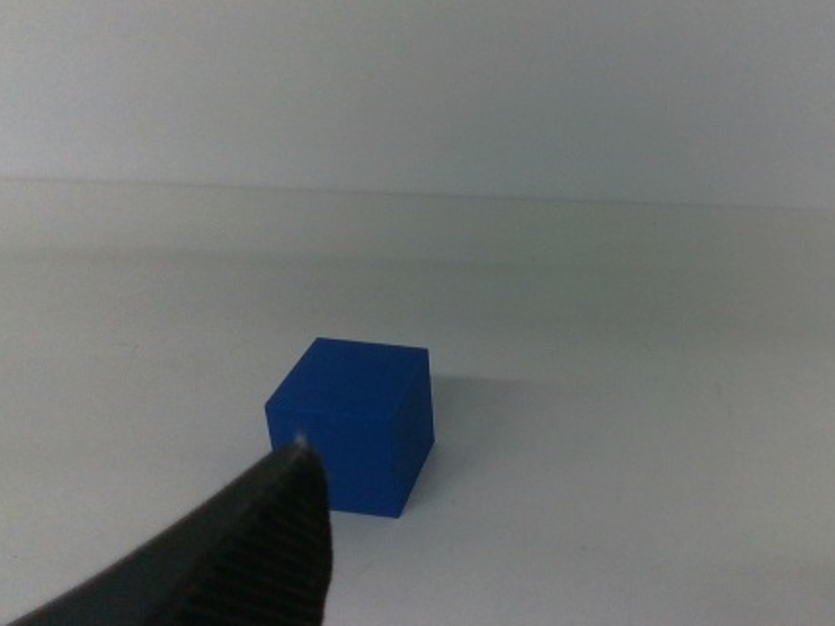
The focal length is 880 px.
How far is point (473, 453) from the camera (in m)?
0.393
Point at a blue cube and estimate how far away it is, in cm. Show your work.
Position in the image: (350, 400)
Edges: (341, 509), (358, 342)
Size in the image = sqrt((358 - 341)^2 + (509 - 342)^2) = 168 px
Actual size ≈ 6.9 cm
Distance = focal length * actual size / size in the image = 880 * 6.9 / 168 = 36.1 cm
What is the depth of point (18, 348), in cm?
46.3
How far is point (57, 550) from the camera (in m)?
0.337
